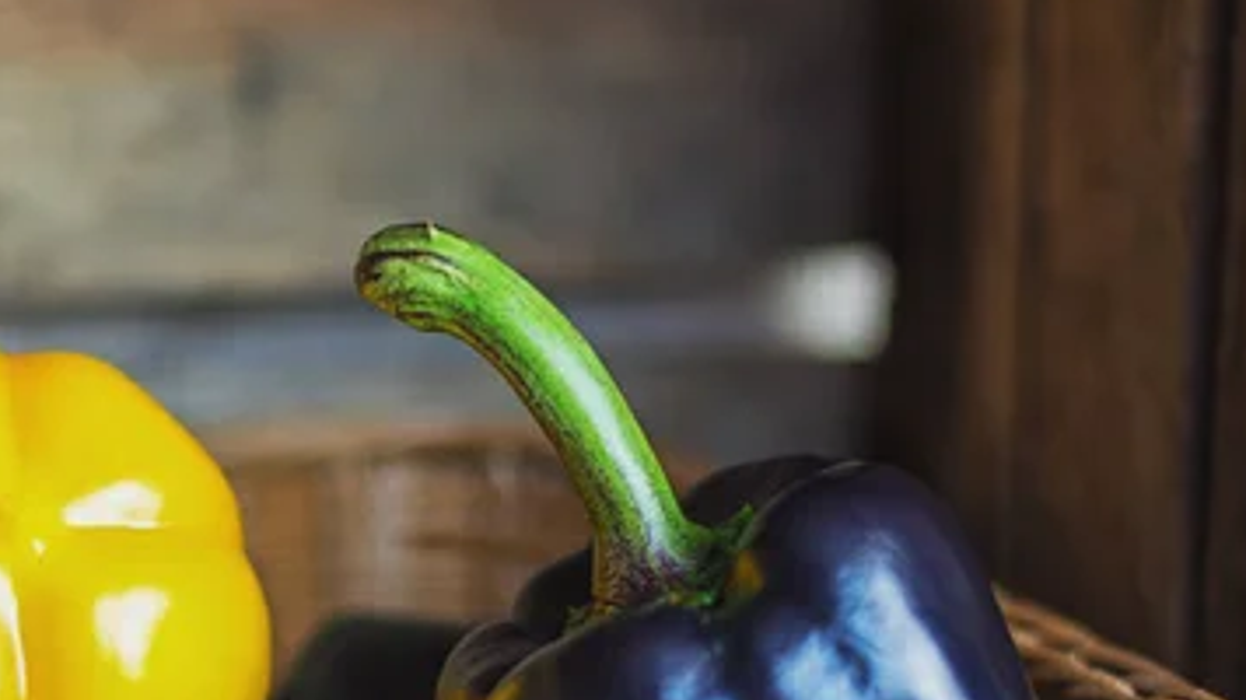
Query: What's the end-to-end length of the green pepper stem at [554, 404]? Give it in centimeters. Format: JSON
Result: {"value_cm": 6.5}
